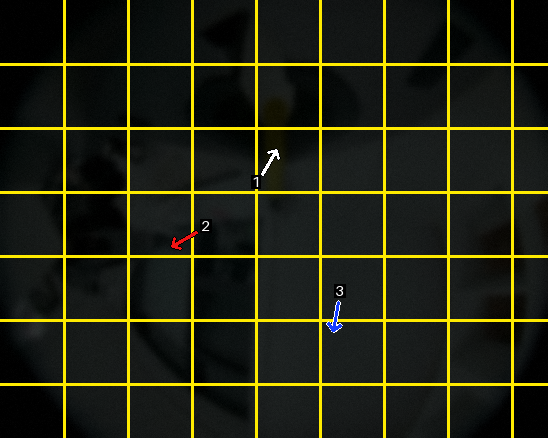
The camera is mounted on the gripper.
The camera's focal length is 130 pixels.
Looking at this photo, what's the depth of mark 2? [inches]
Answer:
70.0
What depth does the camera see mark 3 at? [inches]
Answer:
19.2
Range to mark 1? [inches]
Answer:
3.9
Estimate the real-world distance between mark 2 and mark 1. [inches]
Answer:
95.0
